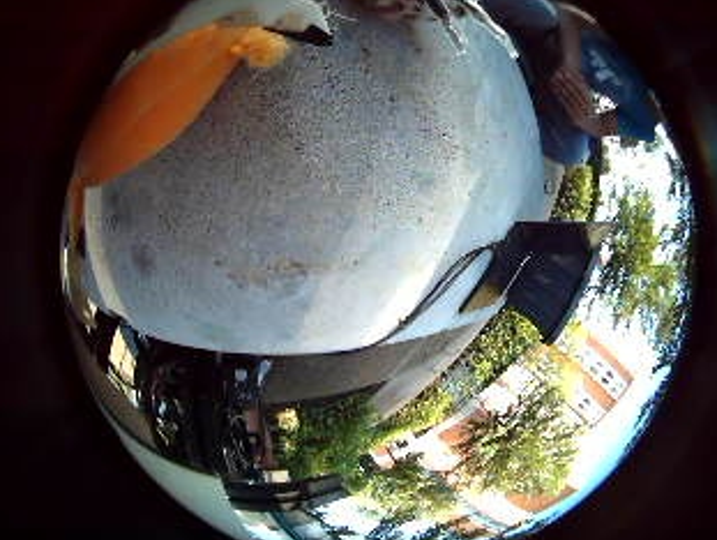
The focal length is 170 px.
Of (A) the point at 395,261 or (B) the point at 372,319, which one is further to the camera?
(B) the point at 372,319

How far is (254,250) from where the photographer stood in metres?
0.12

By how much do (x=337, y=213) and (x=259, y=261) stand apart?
0.231 feet

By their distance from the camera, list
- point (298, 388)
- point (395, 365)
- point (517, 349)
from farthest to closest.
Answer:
point (517, 349), point (395, 365), point (298, 388)

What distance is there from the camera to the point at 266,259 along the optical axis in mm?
125

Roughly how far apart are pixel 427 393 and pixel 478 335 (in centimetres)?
214.5

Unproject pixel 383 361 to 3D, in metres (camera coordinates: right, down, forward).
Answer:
(0.237, 0.919, 1.648)

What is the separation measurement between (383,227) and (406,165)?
0.193ft

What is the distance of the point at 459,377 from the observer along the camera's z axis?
3886 mm

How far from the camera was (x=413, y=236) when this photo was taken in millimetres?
175

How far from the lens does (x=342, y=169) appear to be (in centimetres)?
10.9

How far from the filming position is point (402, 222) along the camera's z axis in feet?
0.52

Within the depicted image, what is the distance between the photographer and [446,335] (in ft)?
7.26

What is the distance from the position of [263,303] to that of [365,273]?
100 mm

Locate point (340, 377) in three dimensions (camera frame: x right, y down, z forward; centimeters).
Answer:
(-17.8, 95.7, 143.7)

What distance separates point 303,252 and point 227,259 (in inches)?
2.31

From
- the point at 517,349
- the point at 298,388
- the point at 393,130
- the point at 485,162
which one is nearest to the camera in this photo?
the point at 393,130

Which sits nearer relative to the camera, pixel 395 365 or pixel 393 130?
pixel 393 130

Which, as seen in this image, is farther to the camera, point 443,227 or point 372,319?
point 372,319

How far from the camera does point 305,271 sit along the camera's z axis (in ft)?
0.48

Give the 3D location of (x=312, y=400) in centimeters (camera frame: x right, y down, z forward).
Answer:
(-48.8, 132.4, 151.9)

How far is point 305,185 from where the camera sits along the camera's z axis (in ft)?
0.35

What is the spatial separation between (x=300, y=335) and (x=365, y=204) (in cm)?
15.7
